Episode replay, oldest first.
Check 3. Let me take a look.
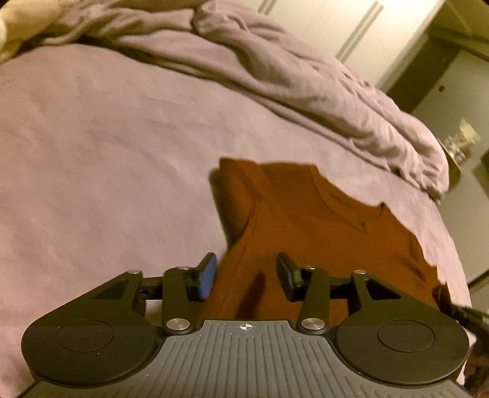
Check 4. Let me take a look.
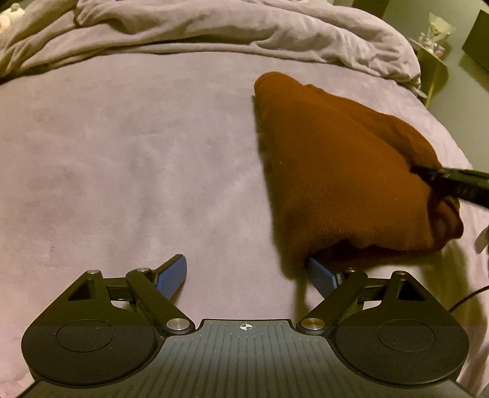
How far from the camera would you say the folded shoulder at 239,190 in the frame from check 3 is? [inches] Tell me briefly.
It's roughly 9.2 inches from the lens.

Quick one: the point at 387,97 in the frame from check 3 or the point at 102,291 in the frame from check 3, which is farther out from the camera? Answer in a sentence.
The farther one is the point at 387,97 in the frame from check 3.

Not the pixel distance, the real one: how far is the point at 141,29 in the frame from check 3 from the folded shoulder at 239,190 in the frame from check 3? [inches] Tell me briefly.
Close to 17.3 inches.

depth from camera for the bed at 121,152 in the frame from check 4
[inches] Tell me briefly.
I'd estimate 8.2 inches.

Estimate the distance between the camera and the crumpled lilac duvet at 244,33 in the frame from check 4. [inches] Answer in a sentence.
The camera is 15.4 inches from the crumpled lilac duvet at 244,33 in the frame from check 4.

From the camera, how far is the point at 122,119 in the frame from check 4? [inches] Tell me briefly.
Around 9.4 inches.

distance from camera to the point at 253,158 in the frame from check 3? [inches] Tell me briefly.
That's 12.5 inches.

